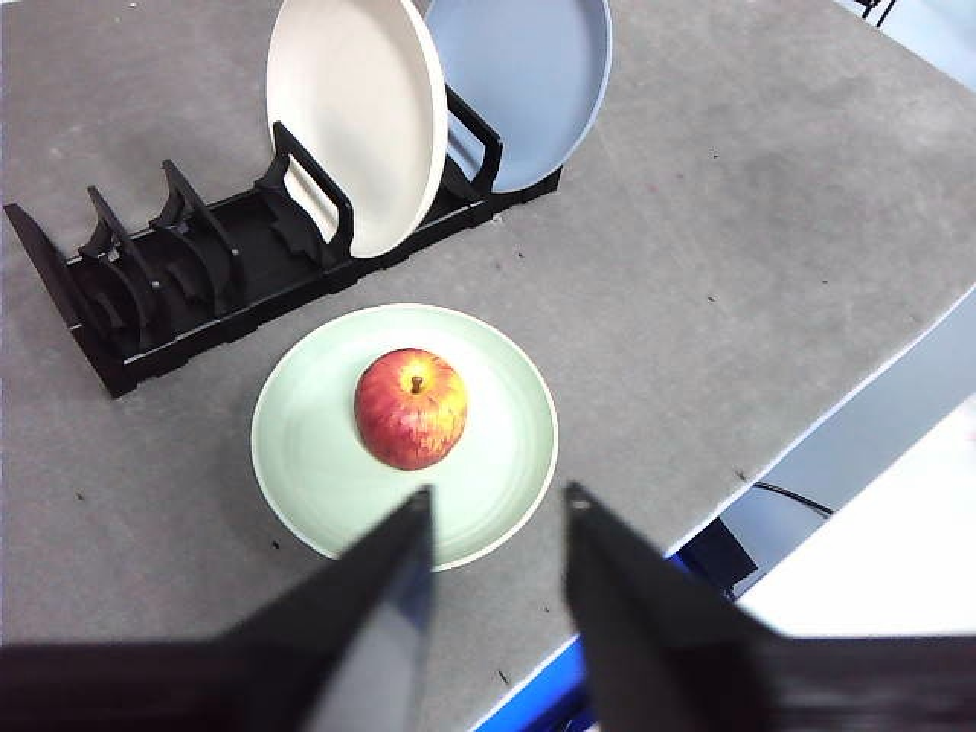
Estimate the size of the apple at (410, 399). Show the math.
True size ≈ 7.6 cm
Edge pixels: (410, 348), (410, 468)
Size in pixels = 468 - 348 = 120 px
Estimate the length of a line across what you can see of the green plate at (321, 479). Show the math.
True size ≈ 19.9 cm
Edge pixels: (254, 416), (555, 452)
Size in pixels = √((555 - 254)² + (452 - 416)²) = 303 px
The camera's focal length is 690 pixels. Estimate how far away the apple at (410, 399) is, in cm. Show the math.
Depth = focal length · true size / size in pixels = 690 · 7.6 / 120 = 43.7 cm
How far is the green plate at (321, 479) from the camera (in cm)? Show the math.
Depth = focal length · true size / size in pixels = 690 · 19.9 / 303 = 45.3 cm
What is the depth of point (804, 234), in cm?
63.4
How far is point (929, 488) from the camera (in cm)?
50.6
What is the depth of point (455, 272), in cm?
56.3
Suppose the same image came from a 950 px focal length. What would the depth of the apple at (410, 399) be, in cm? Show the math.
Depth = focal length · true size / size in pixels = 950 · 7.6 / 120 = 60.2 cm
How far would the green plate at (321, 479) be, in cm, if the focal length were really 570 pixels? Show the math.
Depth = focal length · true size / size in pixels = 570 · 19.9 / 303 = 37.4 cm
